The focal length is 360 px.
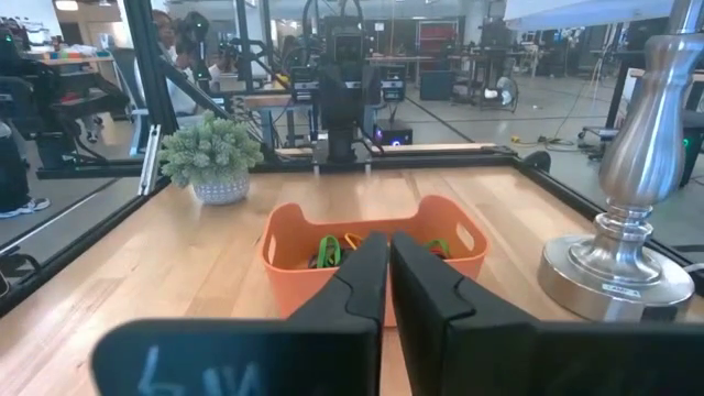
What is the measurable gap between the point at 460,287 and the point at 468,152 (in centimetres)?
82.3

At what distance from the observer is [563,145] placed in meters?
3.372

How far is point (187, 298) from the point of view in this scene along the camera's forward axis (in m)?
0.382

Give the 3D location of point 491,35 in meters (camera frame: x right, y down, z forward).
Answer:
(1.619, -1.874, 4.086)

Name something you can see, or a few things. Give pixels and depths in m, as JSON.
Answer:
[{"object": "bin", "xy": [304, 288], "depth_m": 0.293}]

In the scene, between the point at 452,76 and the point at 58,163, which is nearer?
the point at 58,163

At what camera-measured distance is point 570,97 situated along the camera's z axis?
401.8 centimetres

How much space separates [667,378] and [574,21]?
14.06 inches

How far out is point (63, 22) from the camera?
3580 millimetres

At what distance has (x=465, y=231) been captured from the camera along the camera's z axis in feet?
1.297

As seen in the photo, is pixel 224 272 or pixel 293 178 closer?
pixel 224 272

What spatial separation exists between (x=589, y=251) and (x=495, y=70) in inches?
172.70

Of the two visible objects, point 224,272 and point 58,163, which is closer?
point 224,272

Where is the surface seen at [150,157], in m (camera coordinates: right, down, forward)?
(-0.385, -0.077, 0.680)

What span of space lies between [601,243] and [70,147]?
0.941 metres

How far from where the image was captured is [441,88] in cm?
422.1

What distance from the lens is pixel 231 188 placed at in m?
0.589

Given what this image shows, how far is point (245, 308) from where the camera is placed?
366 mm
